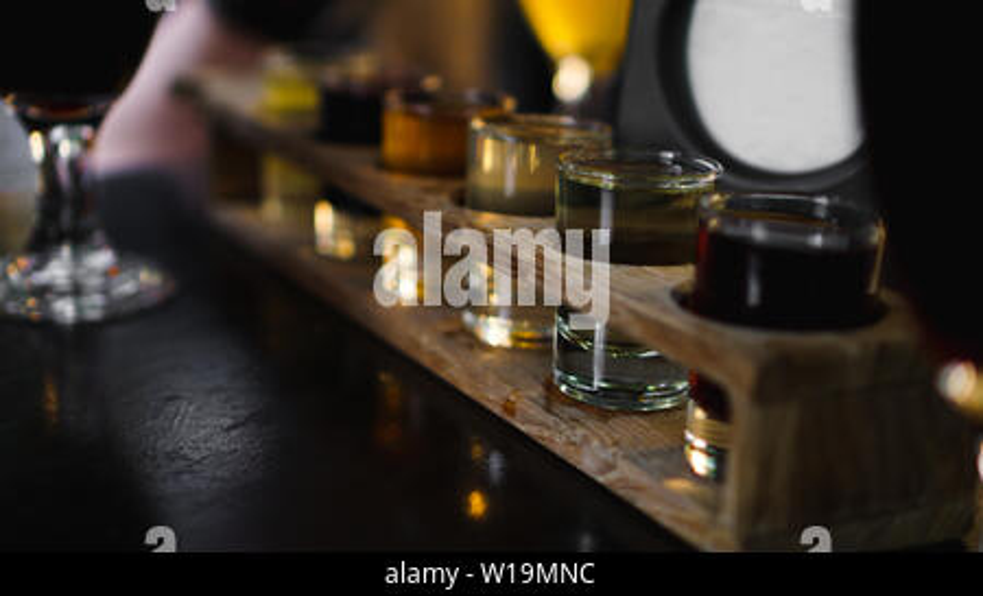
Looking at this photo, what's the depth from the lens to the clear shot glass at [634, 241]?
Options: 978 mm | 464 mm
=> 464 mm
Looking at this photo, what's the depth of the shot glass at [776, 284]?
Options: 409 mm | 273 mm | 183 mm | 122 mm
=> 409 mm
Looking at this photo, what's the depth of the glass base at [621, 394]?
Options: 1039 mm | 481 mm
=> 481 mm
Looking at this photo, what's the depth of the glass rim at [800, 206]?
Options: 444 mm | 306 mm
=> 444 mm
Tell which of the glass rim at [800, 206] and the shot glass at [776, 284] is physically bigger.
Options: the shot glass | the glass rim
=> the shot glass
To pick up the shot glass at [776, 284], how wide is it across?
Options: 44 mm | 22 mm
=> 44 mm
